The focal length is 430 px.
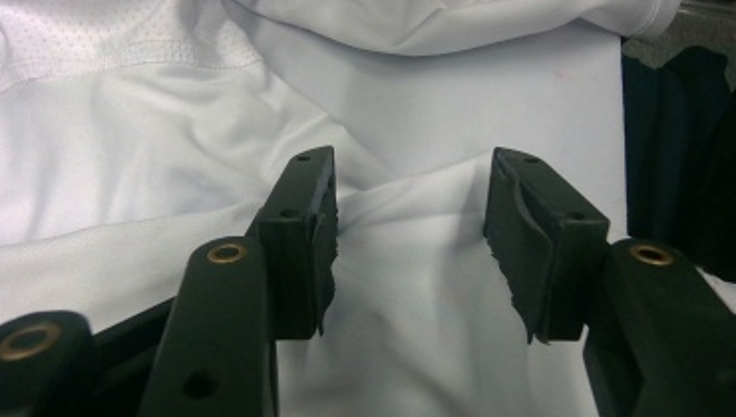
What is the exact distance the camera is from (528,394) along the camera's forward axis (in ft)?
0.315

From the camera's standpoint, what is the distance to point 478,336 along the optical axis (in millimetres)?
101

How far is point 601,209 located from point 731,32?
117.0 centimetres

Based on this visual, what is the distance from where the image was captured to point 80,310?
0.098 metres

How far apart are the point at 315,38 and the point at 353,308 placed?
0.086 m

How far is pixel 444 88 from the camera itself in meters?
0.128

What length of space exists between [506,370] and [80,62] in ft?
0.478

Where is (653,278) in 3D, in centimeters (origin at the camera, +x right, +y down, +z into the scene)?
(4.3, 1.1, 6.4)

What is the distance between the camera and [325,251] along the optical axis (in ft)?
0.273

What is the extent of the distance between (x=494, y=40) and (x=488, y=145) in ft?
0.123

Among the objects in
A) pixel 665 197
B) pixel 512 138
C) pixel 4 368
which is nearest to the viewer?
pixel 4 368

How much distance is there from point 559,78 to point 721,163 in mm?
137

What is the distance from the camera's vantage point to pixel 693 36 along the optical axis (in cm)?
91.7

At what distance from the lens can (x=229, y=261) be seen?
7.1cm

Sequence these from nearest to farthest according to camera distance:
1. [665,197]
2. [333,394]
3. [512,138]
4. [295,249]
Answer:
[295,249], [333,394], [512,138], [665,197]

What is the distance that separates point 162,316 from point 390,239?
0.057 metres

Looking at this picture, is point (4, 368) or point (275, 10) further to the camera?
point (275, 10)

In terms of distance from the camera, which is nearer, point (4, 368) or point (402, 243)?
point (4, 368)

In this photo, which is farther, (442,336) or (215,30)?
(215,30)

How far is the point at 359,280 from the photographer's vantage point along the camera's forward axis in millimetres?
107

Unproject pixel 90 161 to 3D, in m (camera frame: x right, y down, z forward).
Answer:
(-0.076, -0.013, 0.120)

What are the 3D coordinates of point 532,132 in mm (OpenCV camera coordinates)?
(47, -22, 121)

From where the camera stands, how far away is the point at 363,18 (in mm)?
136
